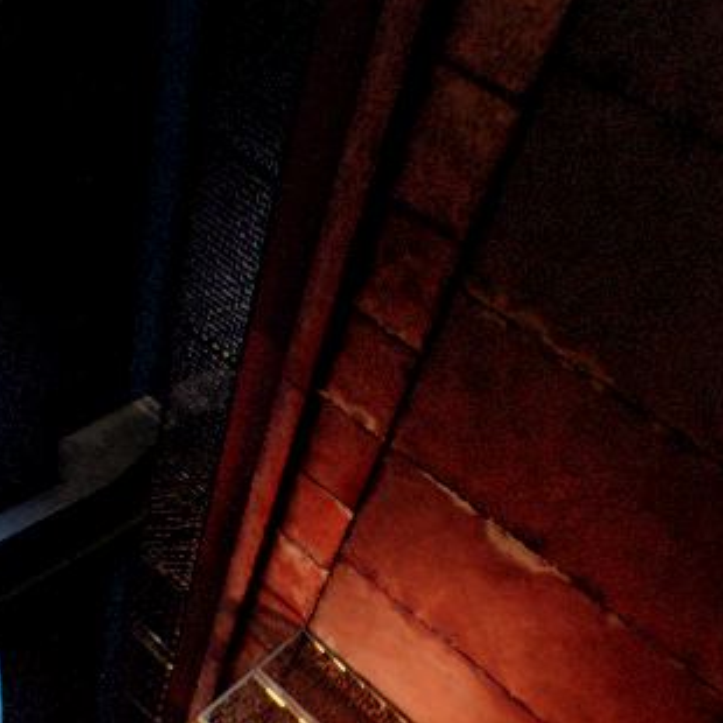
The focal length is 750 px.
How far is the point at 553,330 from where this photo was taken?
678cm

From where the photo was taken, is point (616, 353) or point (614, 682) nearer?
point (616, 353)

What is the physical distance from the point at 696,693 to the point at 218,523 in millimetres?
7023

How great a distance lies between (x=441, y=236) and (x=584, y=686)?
4993 millimetres

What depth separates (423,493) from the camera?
27.1 feet

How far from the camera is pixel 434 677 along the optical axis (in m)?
9.13

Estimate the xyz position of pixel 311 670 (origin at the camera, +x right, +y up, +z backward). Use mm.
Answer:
(-764, -4724, -10720)

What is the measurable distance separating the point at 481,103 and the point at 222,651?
30.0 feet

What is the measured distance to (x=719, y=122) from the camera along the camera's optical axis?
561cm

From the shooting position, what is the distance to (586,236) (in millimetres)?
6385

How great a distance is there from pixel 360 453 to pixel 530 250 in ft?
10.3

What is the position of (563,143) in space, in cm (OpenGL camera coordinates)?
(159, 164, -631)

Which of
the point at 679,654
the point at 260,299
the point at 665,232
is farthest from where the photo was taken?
the point at 260,299

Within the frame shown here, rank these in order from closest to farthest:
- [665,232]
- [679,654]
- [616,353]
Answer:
1. [665,232]
2. [616,353]
3. [679,654]

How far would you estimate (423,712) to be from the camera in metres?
9.46

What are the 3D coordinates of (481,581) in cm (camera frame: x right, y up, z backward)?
(137, -251, -815)

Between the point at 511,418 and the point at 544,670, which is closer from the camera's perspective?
the point at 511,418

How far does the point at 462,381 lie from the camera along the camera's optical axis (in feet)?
24.7

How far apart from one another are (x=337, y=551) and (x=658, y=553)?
13.6ft

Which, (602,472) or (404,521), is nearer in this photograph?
(602,472)

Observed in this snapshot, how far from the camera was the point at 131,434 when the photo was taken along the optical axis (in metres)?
21.3

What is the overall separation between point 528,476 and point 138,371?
20.0 m

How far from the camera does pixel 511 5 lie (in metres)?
6.23
